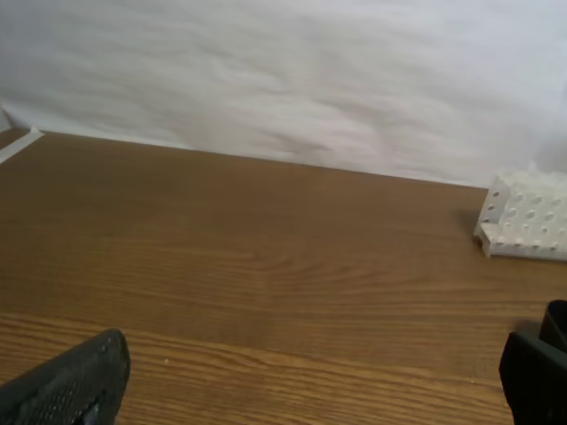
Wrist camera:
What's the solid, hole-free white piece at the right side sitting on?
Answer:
The wooden table, but it's full of holes.
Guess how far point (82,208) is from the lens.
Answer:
485 mm
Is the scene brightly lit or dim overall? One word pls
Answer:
Dim
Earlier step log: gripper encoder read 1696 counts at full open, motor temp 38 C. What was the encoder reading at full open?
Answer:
1696 counts
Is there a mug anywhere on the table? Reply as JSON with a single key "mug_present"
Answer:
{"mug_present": false}
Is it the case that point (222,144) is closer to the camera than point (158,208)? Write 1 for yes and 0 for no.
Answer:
0
